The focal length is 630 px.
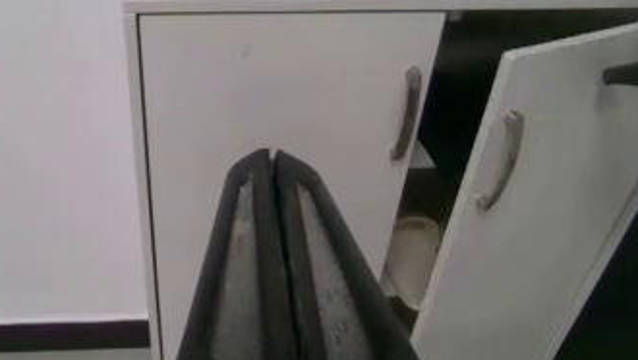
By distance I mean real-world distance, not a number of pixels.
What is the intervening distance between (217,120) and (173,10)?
0.322 feet

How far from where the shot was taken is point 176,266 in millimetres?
587

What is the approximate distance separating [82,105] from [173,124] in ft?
1.08

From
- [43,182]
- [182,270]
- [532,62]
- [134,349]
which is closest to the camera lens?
[532,62]

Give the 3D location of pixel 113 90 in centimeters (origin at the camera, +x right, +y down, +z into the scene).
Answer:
(-25.4, -11.1, 75.8)

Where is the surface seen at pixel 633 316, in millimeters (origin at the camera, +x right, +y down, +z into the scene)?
(394, 175, 872)

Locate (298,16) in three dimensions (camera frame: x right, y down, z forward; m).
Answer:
(-0.016, -0.117, 0.464)

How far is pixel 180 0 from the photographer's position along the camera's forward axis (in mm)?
432

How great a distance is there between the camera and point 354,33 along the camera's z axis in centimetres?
48.3

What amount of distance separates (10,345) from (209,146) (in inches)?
27.73

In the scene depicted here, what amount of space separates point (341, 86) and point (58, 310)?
0.70 metres

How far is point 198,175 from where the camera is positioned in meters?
0.53

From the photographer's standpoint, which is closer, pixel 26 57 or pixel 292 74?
pixel 292 74

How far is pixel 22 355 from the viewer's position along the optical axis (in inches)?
39.04

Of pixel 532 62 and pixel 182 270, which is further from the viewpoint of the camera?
pixel 182 270

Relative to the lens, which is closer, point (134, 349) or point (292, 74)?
point (292, 74)

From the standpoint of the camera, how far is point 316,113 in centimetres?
51.9

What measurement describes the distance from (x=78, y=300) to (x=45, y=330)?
0.267ft

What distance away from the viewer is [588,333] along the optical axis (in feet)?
3.14

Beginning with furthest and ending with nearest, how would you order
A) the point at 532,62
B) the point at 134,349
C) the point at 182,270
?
the point at 134,349 > the point at 182,270 > the point at 532,62

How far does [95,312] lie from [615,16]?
0.82 metres

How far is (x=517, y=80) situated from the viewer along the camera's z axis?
45.9 cm

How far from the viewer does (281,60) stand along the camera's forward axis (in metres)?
0.48
